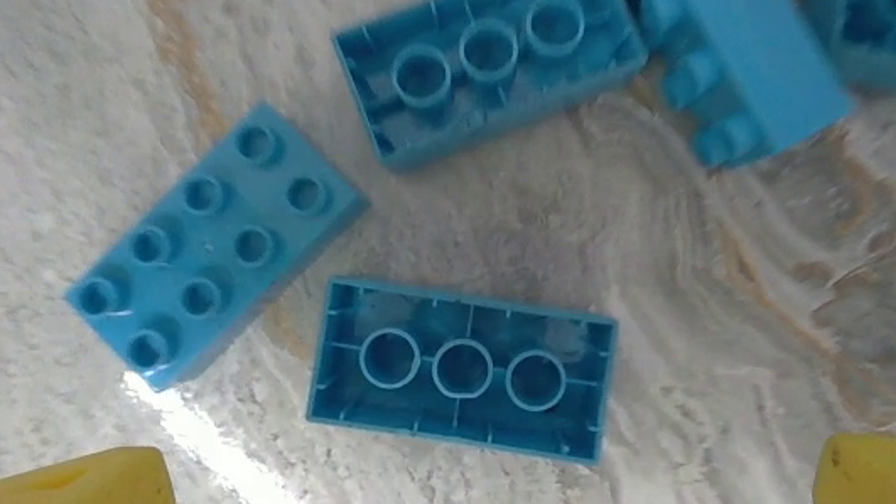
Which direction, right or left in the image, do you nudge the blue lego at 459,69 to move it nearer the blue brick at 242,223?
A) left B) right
A
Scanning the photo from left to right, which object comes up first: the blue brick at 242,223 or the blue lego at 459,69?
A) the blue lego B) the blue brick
B
